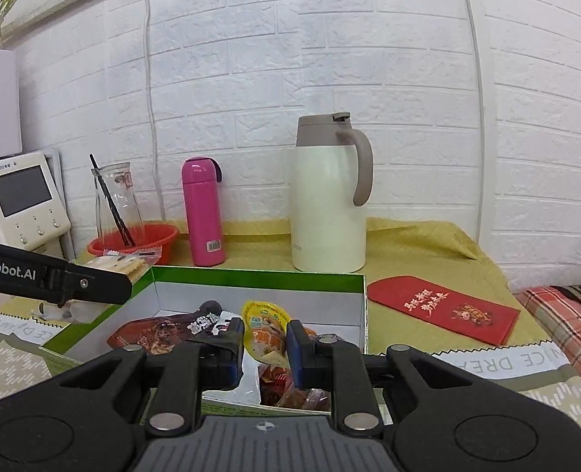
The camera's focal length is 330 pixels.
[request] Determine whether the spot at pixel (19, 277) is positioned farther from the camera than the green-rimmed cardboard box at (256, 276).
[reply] No
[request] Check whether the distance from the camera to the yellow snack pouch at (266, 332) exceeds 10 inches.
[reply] No
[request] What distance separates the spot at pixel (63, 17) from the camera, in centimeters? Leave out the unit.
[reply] 56.2
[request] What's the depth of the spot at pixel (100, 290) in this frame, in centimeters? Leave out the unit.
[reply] 14.4
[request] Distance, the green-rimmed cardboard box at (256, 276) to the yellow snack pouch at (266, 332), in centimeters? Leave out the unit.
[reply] 24.4
